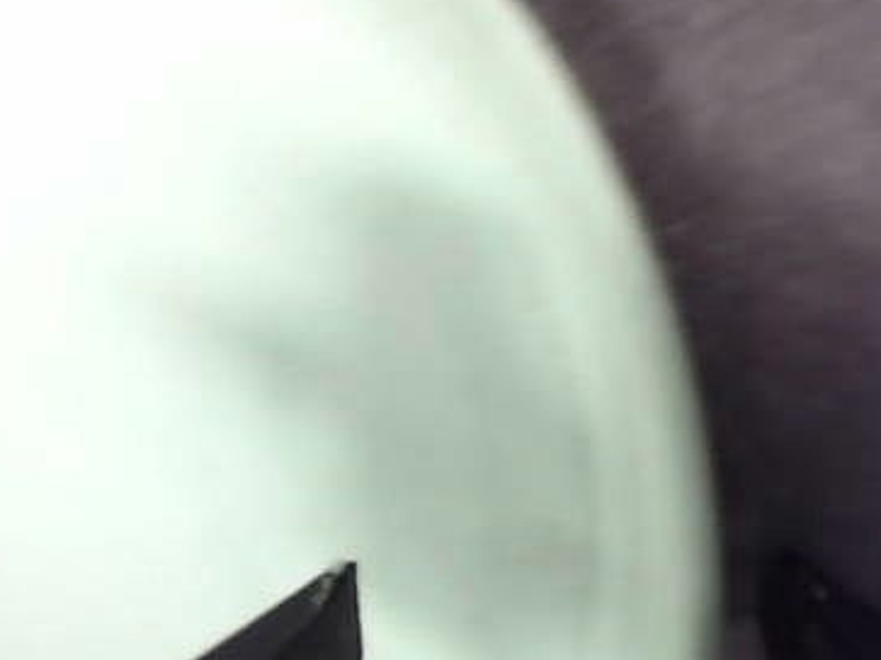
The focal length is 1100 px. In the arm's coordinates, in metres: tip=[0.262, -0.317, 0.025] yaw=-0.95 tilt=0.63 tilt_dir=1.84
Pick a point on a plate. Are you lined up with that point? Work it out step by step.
Plate: at (219, 268)
Spot straight below the gripper: (592, 583)
Error right in the picture ≈ -0.065 m
Error up in the picture ≈ 0.038 m
Picture right, in the arm's axes = (cos(yaw), sin(yaw)) = (cos(-0.95), sin(-0.95)) = (0.582, -0.813)
Picture up, in the arm's axes = (-sin(yaw), cos(yaw)) = (0.813, 0.582)
Move = error right × picture right + error up × picture up = -0.065 × (0.582, -0.813) + 0.038 × (0.813, 0.582) = (-0.007, 0.075) m
New position = tip + move = (0.262, -0.317) + (-0.007, 0.075) = (0.255, -0.242) m
Distance to move = √((-0.007)² + 0.075²) = 0.075 m
Lined up (within 0.02 m)? 0.075 ≥ 0.02, so no
